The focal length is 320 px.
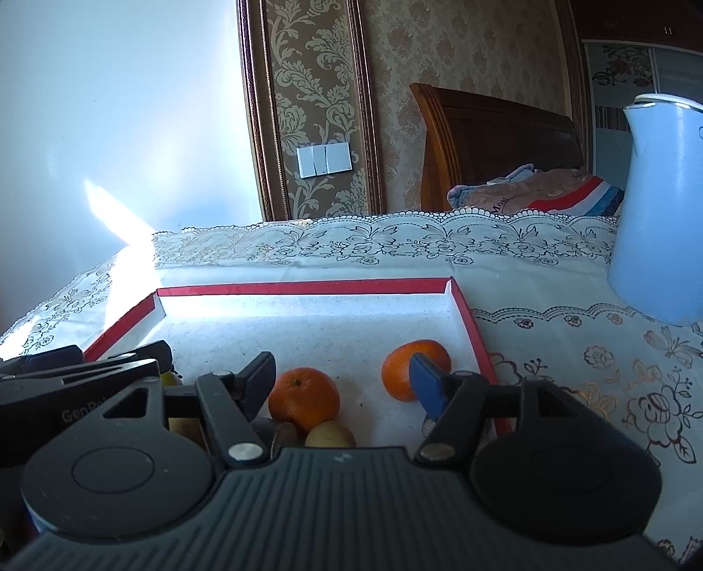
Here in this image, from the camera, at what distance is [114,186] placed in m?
0.700

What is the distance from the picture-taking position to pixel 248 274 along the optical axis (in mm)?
418

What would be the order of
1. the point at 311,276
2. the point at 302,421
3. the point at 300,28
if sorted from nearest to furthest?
1. the point at 302,421
2. the point at 311,276
3. the point at 300,28

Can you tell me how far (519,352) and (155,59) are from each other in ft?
3.285

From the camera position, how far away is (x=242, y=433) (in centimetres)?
6.3

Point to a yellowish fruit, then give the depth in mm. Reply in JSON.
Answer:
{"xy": [330, 435], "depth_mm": 155}

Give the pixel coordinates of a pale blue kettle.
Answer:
(659, 207)

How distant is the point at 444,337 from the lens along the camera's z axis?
0.257 meters

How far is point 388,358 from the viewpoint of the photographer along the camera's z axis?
20.1cm

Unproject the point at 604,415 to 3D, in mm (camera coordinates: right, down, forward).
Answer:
(174, 91, 149)

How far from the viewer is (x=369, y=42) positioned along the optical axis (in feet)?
3.016

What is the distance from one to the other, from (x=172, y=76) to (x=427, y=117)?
2.834ft

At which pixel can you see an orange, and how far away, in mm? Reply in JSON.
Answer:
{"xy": [304, 399], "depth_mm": 174}

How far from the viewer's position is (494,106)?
1.275 m

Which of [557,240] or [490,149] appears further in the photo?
[490,149]

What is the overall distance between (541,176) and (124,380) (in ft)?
5.174

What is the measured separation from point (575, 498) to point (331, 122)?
1.003 m

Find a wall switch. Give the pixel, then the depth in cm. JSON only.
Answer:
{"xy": [321, 160], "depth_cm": 91.9}

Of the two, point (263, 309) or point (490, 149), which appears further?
point (490, 149)

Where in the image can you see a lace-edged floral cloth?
(571,352)

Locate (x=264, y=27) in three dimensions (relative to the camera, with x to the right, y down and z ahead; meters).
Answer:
(-0.210, -0.687, 0.686)

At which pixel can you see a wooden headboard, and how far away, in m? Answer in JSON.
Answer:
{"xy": [497, 141], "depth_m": 1.262}

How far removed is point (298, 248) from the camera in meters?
0.498
